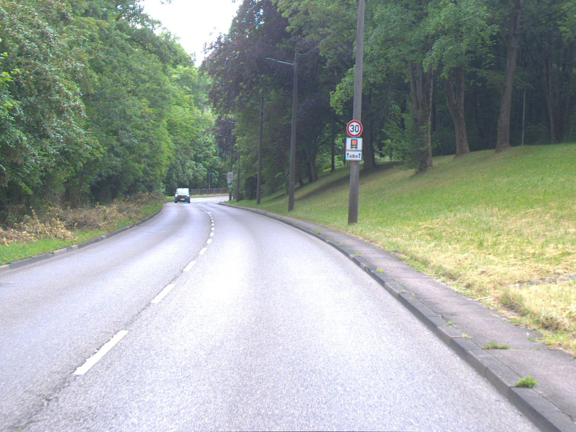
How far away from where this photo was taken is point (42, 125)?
113 feet

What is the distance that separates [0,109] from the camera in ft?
91.7

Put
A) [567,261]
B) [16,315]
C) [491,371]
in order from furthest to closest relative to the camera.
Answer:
[567,261] → [16,315] → [491,371]

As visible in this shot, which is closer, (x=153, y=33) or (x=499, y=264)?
(x=499, y=264)

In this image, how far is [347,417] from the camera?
8385mm

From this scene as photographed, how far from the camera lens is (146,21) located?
6592 cm

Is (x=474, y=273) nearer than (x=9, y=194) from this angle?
Yes

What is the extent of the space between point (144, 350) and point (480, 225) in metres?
20.6

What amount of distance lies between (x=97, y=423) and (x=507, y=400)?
3026 millimetres

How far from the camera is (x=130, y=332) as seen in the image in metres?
13.2

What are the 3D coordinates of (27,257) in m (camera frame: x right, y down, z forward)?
(-5.17, 0.82, 24.58)

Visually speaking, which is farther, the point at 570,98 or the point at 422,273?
the point at 570,98

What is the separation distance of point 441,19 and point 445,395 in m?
48.2

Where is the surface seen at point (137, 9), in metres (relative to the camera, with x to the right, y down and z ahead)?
(-8.11, -11.03, 66.46)

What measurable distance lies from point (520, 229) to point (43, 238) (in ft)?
37.9

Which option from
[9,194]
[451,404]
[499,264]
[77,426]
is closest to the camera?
[77,426]

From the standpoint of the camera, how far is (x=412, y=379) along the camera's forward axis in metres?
10.2

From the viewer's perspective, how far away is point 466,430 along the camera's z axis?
26.1 feet

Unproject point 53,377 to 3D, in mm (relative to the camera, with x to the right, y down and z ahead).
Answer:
(-1901, 1302, 10046)

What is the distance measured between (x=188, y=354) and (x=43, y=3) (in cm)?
2587

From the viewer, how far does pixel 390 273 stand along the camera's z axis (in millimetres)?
21265

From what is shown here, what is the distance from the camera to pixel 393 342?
12.5 meters

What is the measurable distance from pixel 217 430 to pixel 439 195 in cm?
4056
